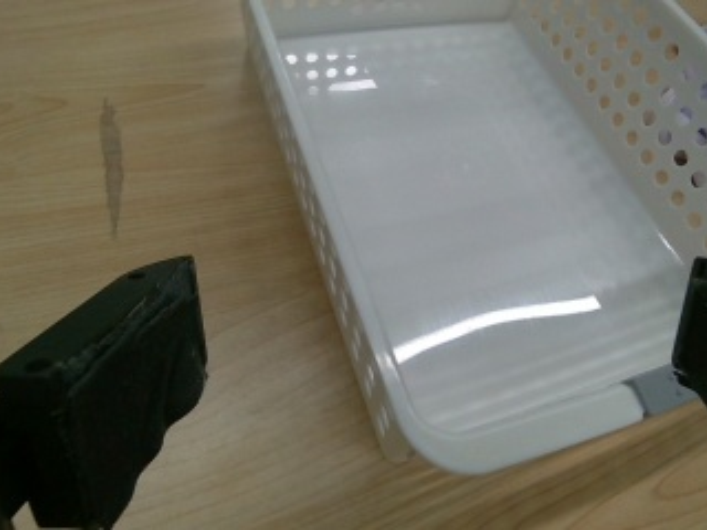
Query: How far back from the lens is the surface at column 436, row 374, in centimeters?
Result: 20.8 cm
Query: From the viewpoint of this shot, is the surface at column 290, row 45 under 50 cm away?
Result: yep
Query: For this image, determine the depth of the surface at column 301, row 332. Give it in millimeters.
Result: 215 mm
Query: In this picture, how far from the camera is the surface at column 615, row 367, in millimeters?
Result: 216 mm
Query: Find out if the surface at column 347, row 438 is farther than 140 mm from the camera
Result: yep
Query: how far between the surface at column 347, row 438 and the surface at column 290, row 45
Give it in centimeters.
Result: 24.2 cm
